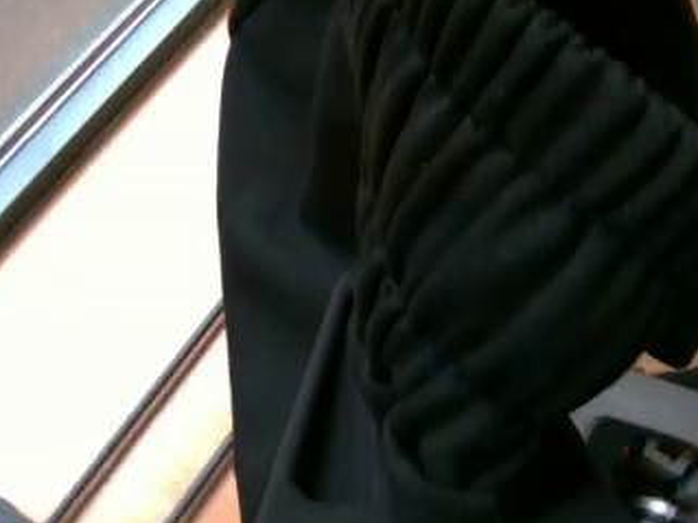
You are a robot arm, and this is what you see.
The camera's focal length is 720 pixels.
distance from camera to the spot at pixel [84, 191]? 1262 mm.
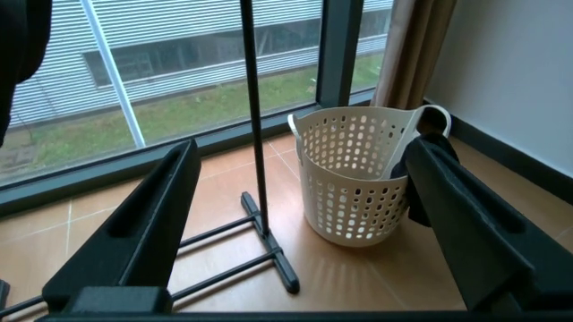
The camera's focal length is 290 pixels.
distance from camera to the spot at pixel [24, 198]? 942 mm.
